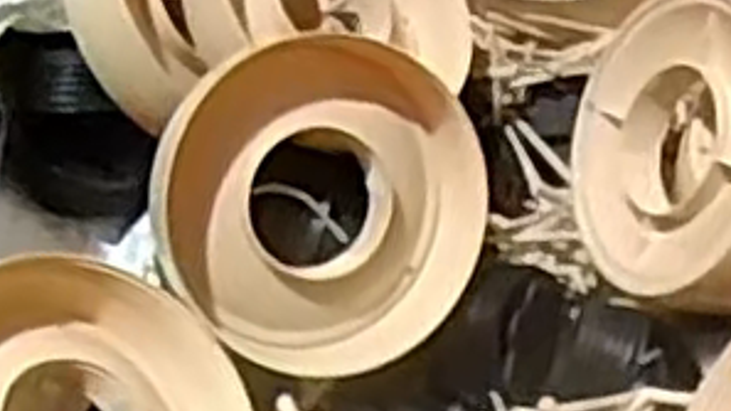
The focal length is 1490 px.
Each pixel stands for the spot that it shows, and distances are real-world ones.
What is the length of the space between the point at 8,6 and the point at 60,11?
0.092 feet

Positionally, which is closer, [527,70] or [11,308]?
[11,308]

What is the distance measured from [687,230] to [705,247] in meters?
0.015

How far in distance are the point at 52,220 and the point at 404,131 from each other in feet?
0.570

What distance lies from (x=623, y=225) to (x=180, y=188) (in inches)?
8.42

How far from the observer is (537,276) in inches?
29.20

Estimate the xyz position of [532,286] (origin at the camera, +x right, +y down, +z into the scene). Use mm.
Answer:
(83, 40, 738)

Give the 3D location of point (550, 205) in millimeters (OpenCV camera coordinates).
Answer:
(100, 0, 813)

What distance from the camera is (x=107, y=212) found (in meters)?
0.719

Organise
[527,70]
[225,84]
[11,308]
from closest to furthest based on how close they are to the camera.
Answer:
[11,308] → [225,84] → [527,70]

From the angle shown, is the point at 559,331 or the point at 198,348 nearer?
the point at 198,348

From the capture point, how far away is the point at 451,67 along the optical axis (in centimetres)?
82.5

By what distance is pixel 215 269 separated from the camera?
0.701 meters

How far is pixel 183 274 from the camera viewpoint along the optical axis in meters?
0.698

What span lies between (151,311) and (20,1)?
0.159 m

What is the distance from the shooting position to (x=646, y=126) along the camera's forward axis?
72.9cm

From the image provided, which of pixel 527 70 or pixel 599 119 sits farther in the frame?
pixel 527 70

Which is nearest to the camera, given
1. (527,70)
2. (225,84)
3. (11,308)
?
(11,308)

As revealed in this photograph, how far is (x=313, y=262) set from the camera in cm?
71.6

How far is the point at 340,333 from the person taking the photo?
0.717m

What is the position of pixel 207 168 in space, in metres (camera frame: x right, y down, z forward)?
(-0.074, -0.017, 0.700)

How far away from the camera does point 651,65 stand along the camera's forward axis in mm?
718

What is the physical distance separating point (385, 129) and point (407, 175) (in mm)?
26
